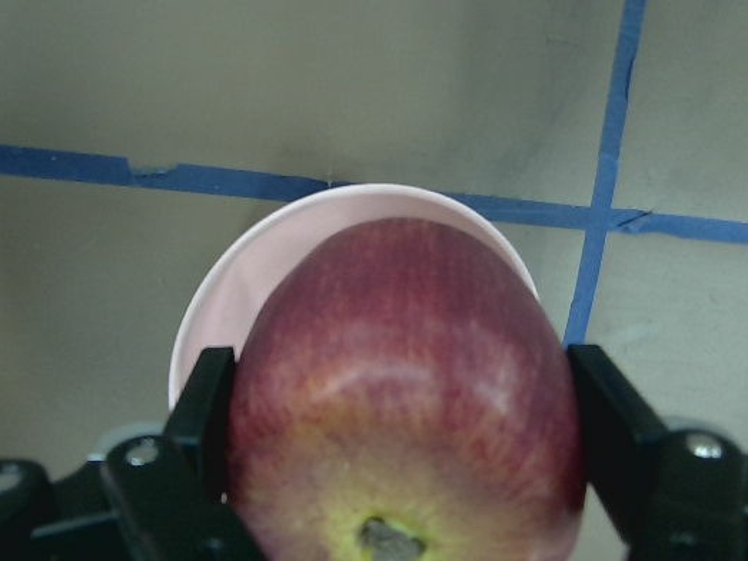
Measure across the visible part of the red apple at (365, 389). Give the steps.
Actual size ≈ 6.5 cm
Opposite edges: (233, 389), (571, 389)
Size in the image = 571 − 233 = 338 px
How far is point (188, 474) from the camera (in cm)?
10.0
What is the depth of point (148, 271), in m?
0.241
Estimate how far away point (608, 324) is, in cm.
29.3
